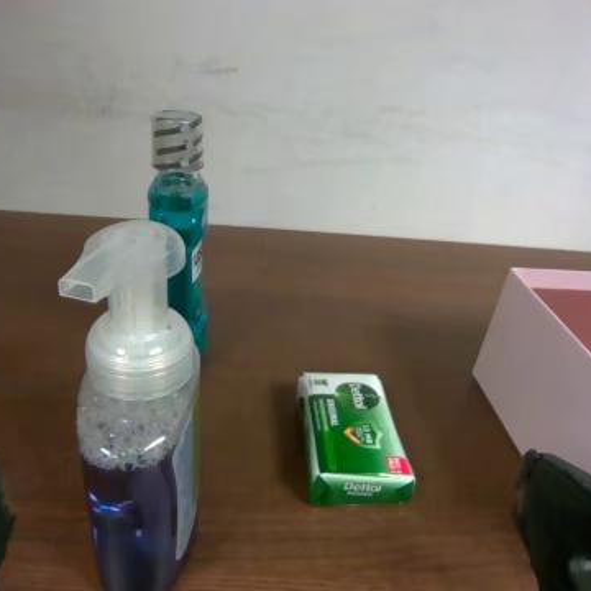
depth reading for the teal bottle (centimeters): 32.9
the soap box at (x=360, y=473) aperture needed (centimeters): 5.4
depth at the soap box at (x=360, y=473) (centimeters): 28.8
